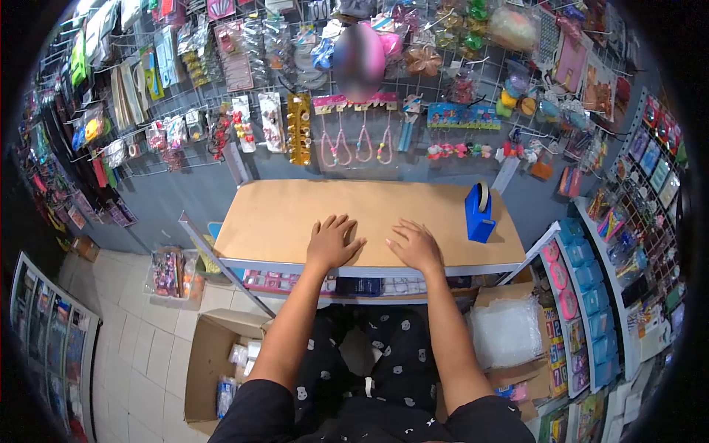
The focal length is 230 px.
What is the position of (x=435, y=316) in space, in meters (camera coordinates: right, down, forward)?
(0.186, 0.192, 0.430)

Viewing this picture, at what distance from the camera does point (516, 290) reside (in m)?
0.639

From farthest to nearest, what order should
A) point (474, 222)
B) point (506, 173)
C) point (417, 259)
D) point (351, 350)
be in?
1. point (351, 350)
2. point (506, 173)
3. point (474, 222)
4. point (417, 259)

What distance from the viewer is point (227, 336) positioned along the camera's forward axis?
80.6cm

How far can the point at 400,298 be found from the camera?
0.695m

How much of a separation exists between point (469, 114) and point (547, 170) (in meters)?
0.445

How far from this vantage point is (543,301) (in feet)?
3.307

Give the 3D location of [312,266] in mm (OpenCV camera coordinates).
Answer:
(-72, 87, 468)

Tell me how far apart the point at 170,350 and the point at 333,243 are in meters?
1.350

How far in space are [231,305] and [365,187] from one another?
42.67 inches

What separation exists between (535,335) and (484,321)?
24.2cm

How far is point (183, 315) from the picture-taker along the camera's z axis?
1108 mm

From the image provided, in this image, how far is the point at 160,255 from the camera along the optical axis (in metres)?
1.150

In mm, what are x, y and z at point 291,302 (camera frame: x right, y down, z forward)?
(-108, 150, 417)

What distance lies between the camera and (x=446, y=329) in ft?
1.302

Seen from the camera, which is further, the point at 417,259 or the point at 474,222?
the point at 474,222

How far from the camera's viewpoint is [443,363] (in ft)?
1.183

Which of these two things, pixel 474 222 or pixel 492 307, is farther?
pixel 492 307

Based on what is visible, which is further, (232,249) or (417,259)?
(232,249)

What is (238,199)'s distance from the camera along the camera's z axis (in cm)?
64.5

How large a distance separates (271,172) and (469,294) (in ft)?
2.533

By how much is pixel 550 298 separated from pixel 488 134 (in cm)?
121.1

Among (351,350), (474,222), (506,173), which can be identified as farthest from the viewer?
(351,350)
